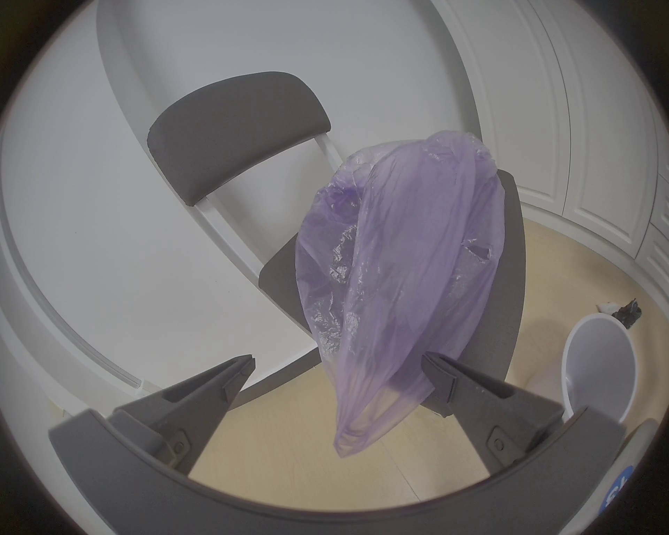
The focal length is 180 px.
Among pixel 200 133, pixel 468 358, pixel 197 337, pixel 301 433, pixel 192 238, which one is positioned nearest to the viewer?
pixel 468 358

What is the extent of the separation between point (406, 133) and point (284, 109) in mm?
592

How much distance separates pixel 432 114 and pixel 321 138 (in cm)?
68.3

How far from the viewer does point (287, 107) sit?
30.5 cm

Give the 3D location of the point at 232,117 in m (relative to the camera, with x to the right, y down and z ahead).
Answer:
(-0.187, -0.280, 0.245)

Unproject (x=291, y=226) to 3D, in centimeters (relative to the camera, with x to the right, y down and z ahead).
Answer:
(-15.6, -15.4, 65.1)

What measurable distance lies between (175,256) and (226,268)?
0.368ft

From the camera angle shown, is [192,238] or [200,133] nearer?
[200,133]

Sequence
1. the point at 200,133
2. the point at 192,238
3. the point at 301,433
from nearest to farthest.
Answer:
1. the point at 200,133
2. the point at 192,238
3. the point at 301,433

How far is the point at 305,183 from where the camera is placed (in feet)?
1.963

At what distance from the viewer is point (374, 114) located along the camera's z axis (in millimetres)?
560

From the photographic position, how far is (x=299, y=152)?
1.772 ft

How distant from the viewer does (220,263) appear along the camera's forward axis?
1.128 feet

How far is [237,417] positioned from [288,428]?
270mm

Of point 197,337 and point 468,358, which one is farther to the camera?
point 197,337

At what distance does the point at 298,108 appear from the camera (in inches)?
12.65

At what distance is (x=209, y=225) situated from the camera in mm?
297

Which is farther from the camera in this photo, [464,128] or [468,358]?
[464,128]

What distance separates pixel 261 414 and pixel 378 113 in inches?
48.96

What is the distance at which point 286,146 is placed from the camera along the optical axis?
1.100 ft

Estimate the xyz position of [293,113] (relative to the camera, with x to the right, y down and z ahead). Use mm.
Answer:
(-89, -341, 316)

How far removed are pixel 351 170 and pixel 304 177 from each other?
0.415m

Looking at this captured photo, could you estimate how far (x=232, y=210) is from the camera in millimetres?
538
